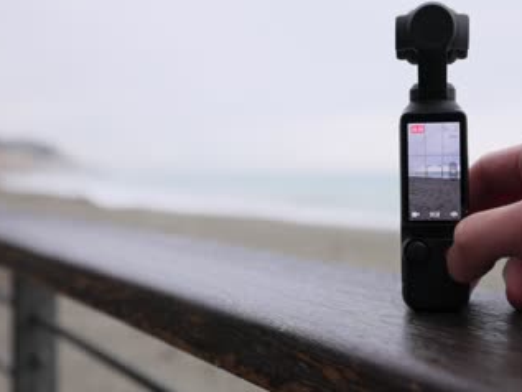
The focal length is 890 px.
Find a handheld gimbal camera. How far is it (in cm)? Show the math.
Position in the image: (432, 158)
Opposite edges: (432, 4), (432, 310)
Span in pixels = 310 - 4 = 306 px
Physical span ≈ 13.9 cm
Distance from the camera = focal length * physical span / span in pixels = 890 * 13.9 / 306 = 40.4 cm
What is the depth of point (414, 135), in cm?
40.5
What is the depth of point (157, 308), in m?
0.46
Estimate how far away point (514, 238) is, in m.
0.34
